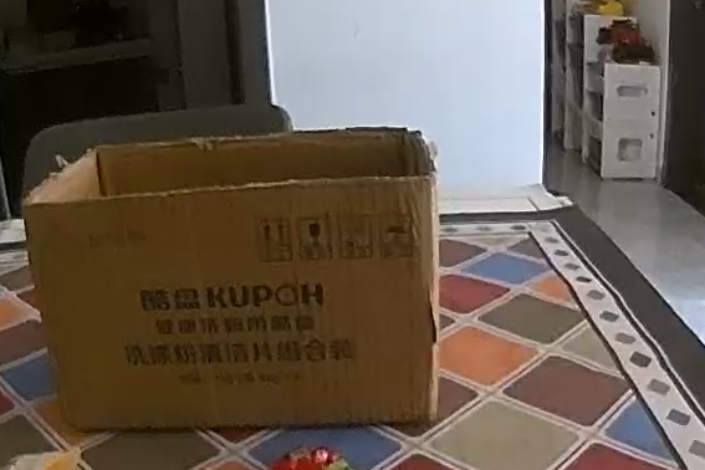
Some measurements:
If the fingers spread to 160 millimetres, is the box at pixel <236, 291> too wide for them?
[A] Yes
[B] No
[A] Yes
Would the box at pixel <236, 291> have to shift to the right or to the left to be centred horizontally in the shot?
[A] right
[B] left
[A] right
